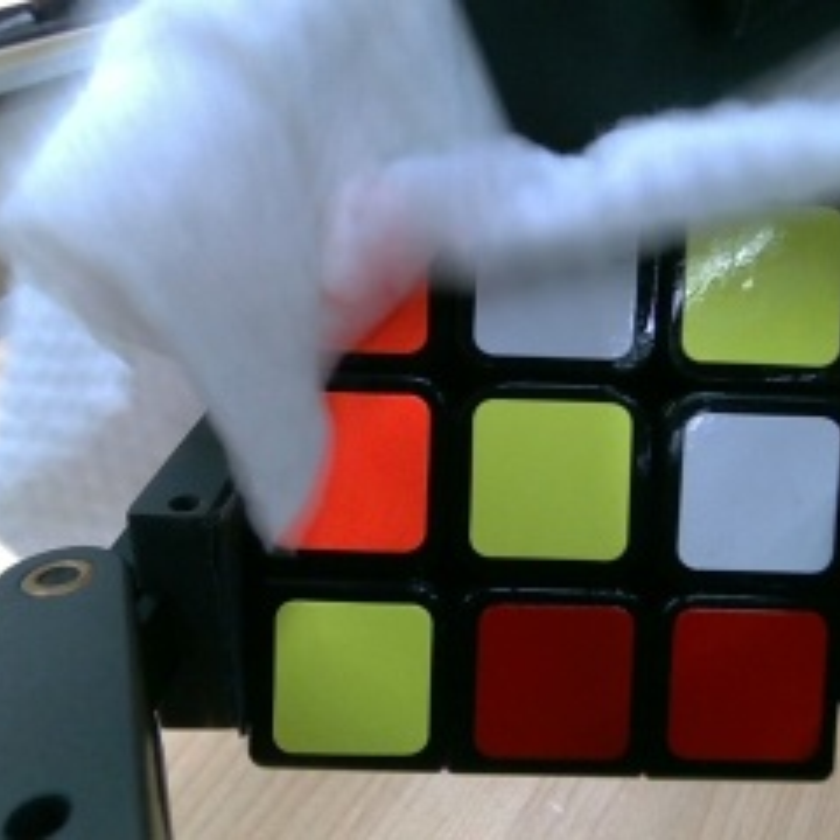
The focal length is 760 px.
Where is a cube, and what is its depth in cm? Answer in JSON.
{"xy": [554, 509], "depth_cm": 7.7}
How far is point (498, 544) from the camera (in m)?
0.078
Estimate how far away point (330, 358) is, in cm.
7.9
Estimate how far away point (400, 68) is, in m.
0.082
